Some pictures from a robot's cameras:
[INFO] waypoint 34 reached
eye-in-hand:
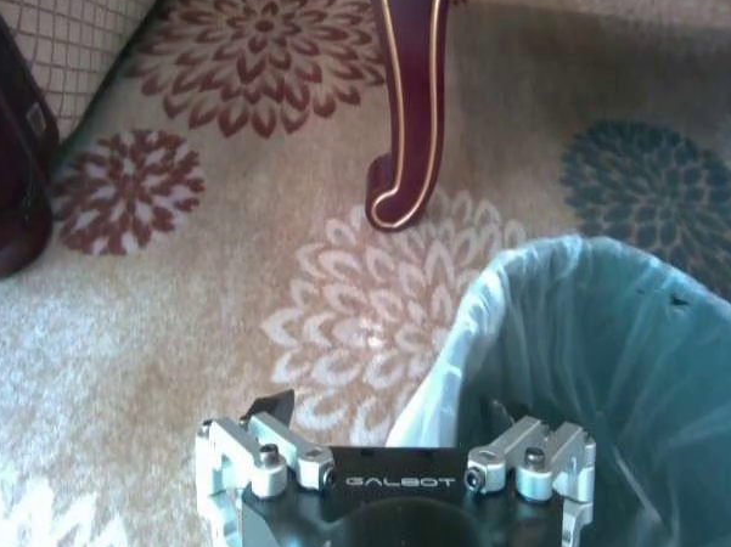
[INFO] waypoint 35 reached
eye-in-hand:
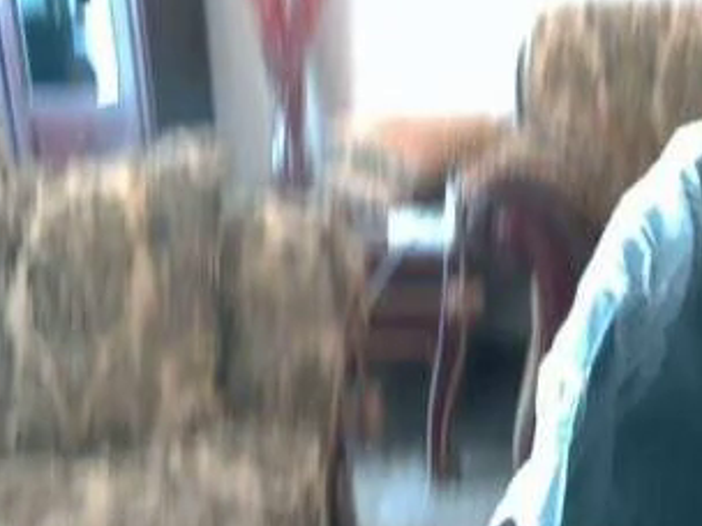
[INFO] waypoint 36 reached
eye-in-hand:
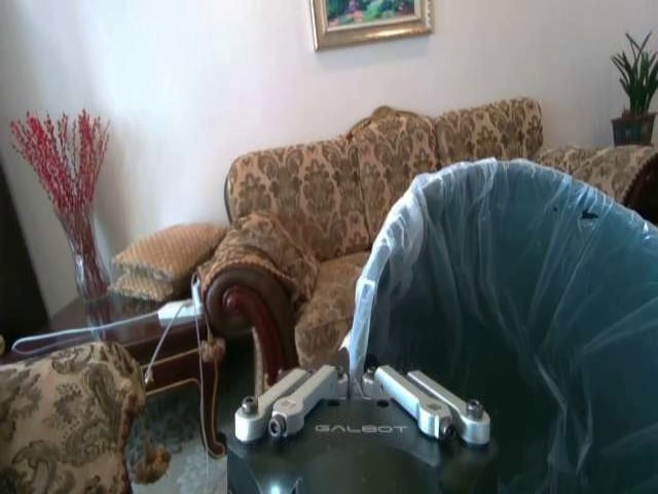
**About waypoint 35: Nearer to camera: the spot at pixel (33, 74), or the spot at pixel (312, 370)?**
the spot at pixel (312, 370)

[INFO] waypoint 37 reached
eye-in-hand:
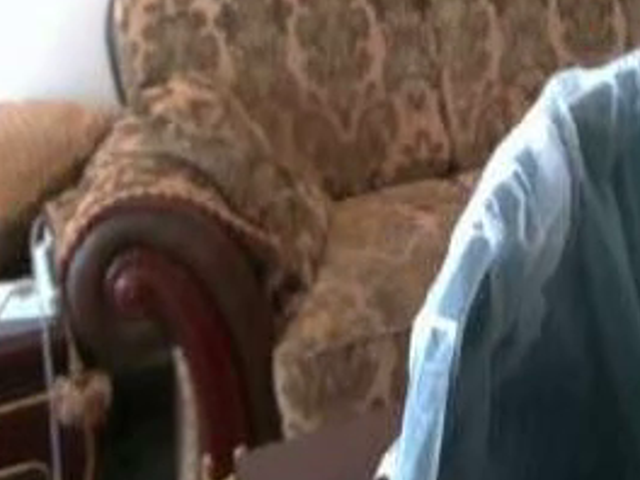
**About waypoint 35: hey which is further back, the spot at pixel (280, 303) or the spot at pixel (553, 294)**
the spot at pixel (553, 294)

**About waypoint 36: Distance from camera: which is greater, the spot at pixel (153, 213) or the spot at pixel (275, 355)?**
the spot at pixel (153, 213)

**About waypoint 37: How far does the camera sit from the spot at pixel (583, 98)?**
approx. 9.5 inches

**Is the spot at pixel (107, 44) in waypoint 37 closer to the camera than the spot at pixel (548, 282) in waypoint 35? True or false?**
false

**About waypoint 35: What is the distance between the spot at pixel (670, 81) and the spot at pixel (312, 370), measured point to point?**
approx. 55.7 inches

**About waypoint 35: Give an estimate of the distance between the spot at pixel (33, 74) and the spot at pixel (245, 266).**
approx. 64.3 inches

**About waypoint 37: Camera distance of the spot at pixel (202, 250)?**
approx. 52.6 inches

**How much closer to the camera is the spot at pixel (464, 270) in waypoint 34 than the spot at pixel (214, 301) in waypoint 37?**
29.2 inches

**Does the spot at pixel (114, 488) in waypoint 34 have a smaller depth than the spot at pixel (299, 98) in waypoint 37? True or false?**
true

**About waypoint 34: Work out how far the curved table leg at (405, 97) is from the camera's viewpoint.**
approx. 20.8 inches

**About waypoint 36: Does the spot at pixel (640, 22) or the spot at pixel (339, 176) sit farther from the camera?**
the spot at pixel (640, 22)

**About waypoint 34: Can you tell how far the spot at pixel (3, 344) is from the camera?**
approx. 20.4 inches

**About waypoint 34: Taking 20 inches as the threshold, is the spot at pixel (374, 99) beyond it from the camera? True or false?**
true

